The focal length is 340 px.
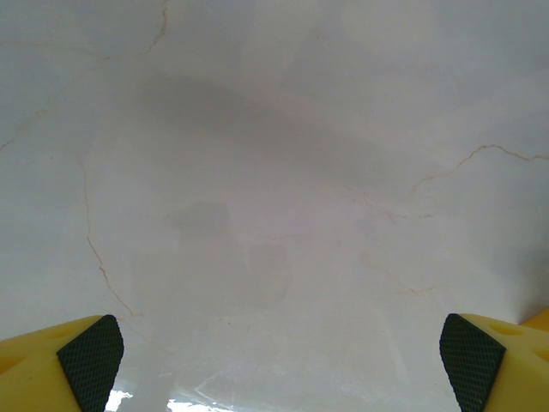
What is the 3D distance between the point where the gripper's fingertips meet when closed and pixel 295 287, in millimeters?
106

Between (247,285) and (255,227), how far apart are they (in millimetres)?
33

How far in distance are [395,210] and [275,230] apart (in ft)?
0.256

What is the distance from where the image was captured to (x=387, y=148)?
21.3cm

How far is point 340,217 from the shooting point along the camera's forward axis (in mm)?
205

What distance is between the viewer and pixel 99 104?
0.179 metres

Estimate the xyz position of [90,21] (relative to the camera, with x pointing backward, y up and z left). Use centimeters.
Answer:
(-17.9, 9.9, 9.9)

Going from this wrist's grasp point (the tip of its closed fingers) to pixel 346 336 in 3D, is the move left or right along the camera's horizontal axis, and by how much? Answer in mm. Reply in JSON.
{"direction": "right", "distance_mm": 42}

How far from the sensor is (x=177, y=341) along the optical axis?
0.184 m

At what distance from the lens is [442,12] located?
0.739 feet

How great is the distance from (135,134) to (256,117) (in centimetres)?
6.8

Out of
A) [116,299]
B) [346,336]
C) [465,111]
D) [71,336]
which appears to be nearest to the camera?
[71,336]

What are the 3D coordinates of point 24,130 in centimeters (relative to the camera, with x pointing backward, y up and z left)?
(-17.1, 3.8, 12.9)

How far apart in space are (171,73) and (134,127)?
37 mm

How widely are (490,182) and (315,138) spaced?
0.128 metres

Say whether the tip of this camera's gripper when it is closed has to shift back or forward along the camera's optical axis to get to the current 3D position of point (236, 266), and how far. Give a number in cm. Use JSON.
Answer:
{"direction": "forward", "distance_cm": 9.8}

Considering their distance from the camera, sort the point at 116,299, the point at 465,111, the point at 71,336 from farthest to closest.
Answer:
1. the point at 465,111
2. the point at 116,299
3. the point at 71,336

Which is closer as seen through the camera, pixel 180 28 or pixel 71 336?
pixel 71 336

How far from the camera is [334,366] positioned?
0.202m

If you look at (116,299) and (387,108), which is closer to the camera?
(116,299)

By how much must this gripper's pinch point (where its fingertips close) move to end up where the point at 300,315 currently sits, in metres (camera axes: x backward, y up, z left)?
(-0.105, -0.030, -0.014)

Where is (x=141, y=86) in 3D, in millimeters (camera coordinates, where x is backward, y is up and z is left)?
(-184, 65, 73)

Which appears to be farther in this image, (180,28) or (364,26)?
(364,26)

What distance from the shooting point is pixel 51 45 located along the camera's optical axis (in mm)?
175

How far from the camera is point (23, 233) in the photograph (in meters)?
0.170

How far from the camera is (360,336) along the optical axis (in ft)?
0.674

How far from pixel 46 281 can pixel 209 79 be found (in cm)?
13.8
